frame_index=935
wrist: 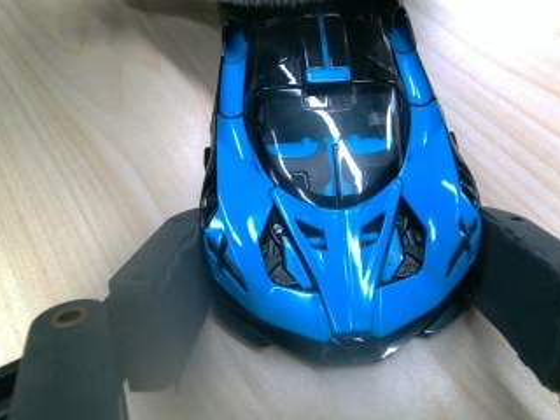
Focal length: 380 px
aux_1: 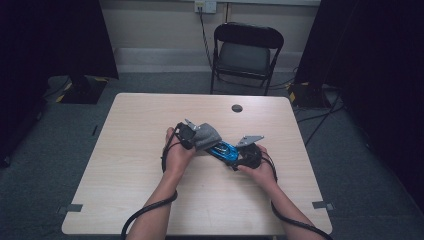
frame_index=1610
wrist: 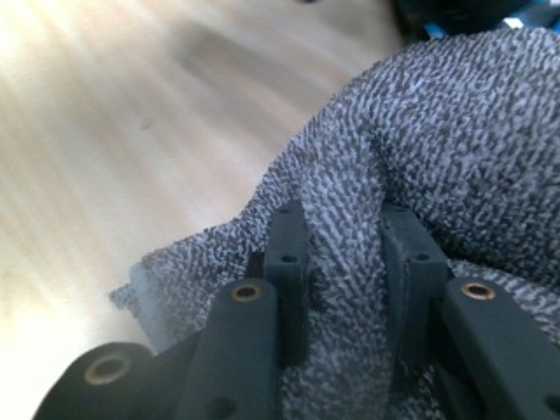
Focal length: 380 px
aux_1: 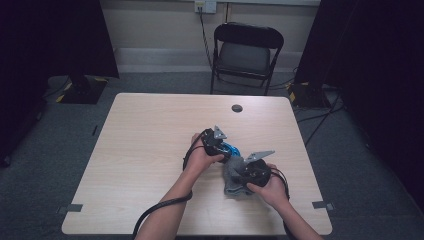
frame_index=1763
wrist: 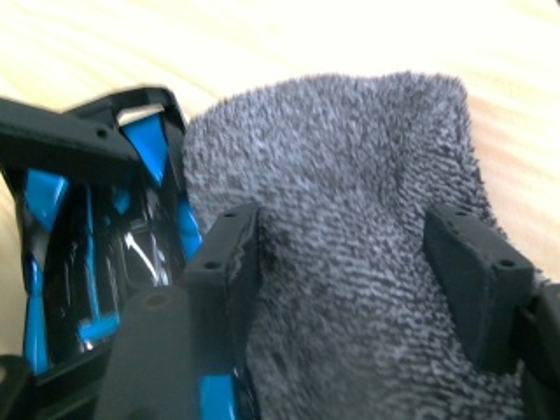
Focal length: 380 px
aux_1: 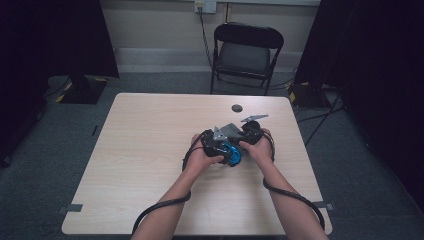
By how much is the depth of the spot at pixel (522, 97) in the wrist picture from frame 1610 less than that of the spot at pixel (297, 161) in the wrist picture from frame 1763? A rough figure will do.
27 millimetres.
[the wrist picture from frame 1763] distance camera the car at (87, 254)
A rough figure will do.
120 millimetres.
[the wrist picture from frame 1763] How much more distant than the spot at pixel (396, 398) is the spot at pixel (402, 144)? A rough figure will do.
38 millimetres.
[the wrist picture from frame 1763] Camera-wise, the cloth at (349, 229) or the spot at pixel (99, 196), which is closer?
The cloth at (349, 229).
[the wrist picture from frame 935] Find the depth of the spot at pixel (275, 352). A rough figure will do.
96 millimetres.
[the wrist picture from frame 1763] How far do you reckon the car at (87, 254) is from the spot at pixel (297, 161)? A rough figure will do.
70 millimetres.
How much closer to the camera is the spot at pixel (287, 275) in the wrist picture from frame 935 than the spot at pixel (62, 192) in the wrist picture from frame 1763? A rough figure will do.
61 millimetres.
